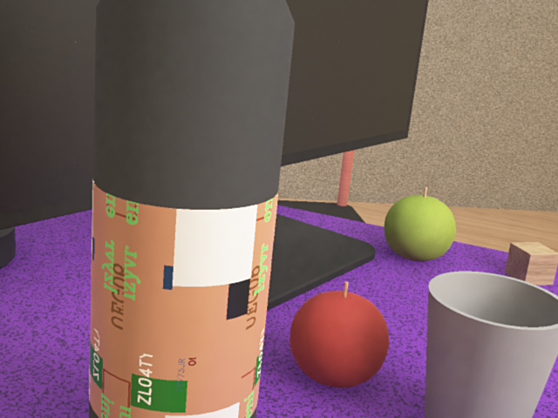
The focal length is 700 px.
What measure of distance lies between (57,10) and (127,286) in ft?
0.696

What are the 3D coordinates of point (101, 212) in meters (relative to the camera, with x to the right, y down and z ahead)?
(-0.079, 0.001, 0.309)

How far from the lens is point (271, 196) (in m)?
0.318

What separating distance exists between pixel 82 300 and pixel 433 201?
1.147 feet

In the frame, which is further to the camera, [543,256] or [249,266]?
[543,256]

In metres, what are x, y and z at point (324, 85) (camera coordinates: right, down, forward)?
(0.045, -0.123, 0.696)

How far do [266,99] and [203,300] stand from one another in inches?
3.60

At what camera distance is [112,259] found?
30.8 centimetres

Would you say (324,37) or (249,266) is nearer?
(249,266)

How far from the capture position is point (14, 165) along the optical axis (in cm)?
43.1

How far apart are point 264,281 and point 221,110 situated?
0.091m

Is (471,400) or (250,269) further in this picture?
(471,400)

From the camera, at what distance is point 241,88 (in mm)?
283

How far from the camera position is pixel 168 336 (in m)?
0.308

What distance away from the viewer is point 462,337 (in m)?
0.375

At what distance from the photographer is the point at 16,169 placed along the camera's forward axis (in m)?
0.433

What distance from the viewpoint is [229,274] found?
0.308 metres
